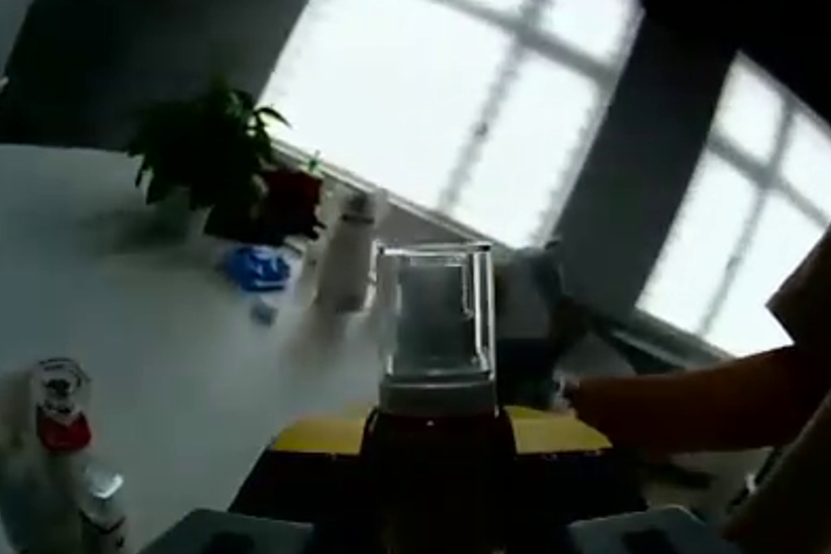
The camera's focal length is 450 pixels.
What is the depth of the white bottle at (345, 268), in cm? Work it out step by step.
True size ≈ 25.5 cm
Edge pixels: (340, 312), (355, 190)
Size in the image = sqrt((355 - 340)^2 + (312 - 190)^2) = 123 px
Depth = focal length * true size / size in the image = 450 * 25.5 / 123 = 93.3 cm
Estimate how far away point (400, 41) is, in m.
2.249
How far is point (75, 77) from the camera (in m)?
2.187
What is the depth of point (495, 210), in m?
2.334
